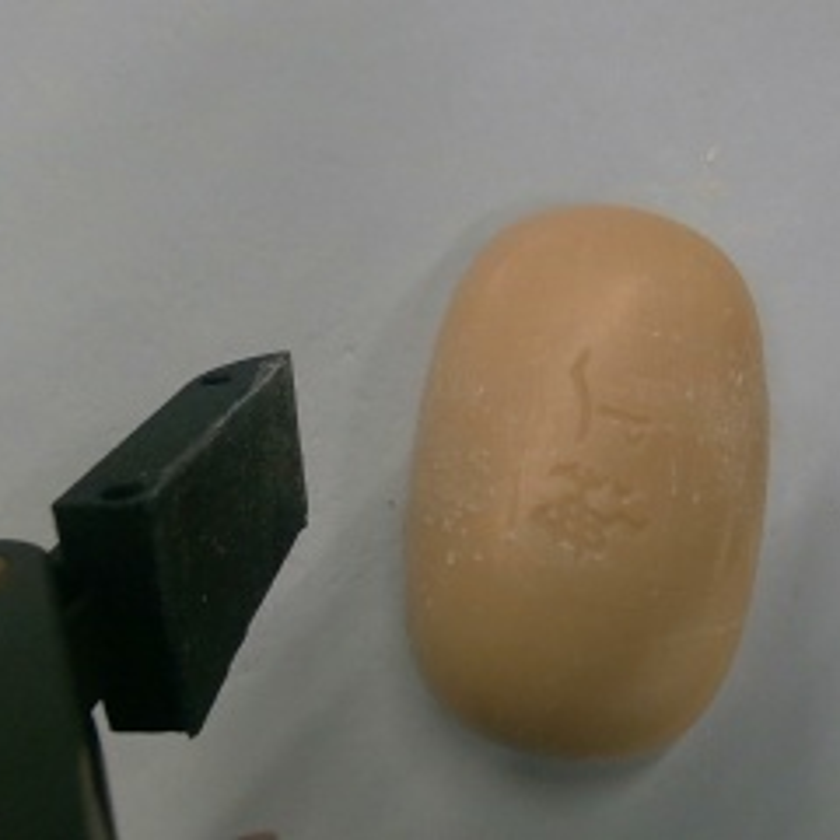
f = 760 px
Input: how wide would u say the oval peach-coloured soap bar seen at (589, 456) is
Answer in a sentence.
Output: Width-wise, the oval peach-coloured soap bar seen at (589, 456) comes in at 5.8 centimeters.
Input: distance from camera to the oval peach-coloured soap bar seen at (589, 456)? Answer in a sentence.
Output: In camera coordinates, the oval peach-coloured soap bar seen at (589, 456) has a depth of 11.6 centimeters.
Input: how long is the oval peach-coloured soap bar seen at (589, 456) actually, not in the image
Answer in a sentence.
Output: The longest measurement of the oval peach-coloured soap bar seen at (589, 456) is around 9.2 centimeters.
